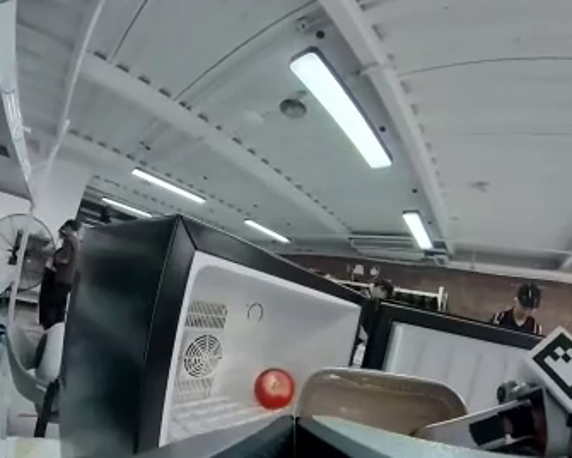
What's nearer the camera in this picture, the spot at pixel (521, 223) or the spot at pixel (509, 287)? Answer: The spot at pixel (521, 223) is the nearer one.
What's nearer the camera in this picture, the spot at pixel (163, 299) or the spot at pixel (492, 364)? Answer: The spot at pixel (163, 299) is the nearer one.
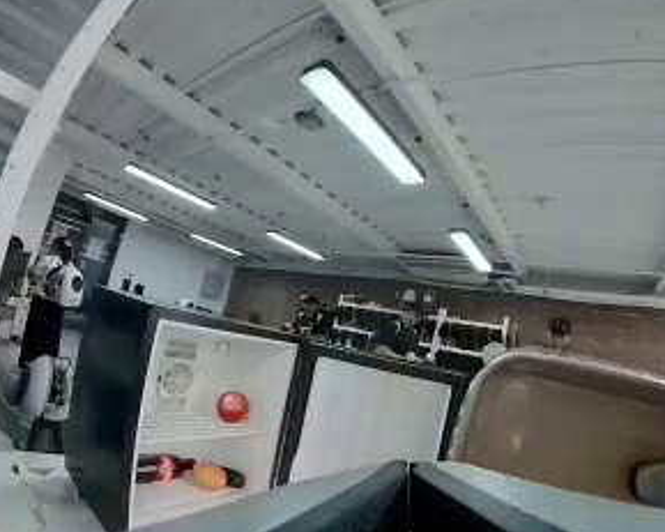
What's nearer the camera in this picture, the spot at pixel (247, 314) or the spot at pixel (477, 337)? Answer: The spot at pixel (477, 337) is the nearer one.
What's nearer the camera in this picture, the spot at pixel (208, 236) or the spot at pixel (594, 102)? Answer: The spot at pixel (594, 102) is the nearer one.
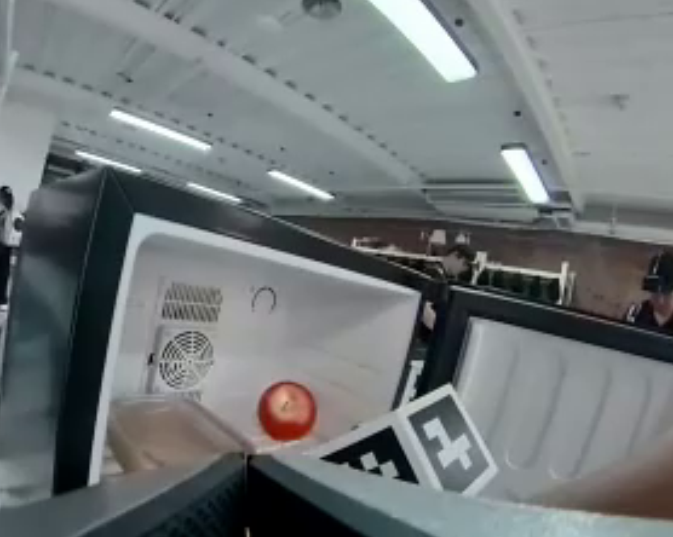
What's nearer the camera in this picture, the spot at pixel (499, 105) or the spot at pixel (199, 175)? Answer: The spot at pixel (499, 105) is the nearer one.
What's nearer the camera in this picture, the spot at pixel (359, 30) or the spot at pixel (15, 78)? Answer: The spot at pixel (359, 30) is the nearer one.
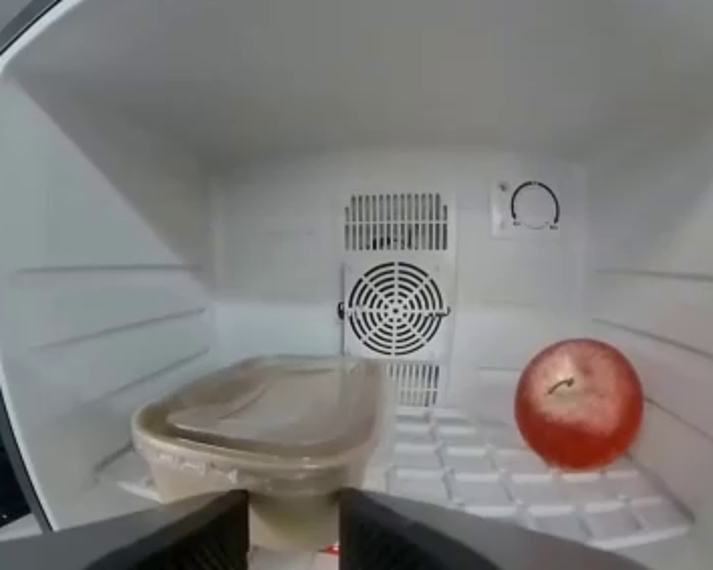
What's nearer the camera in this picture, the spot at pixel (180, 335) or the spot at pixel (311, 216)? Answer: The spot at pixel (180, 335) is the nearer one.
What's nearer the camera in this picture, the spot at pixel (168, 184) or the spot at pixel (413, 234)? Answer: The spot at pixel (168, 184) is the nearer one.
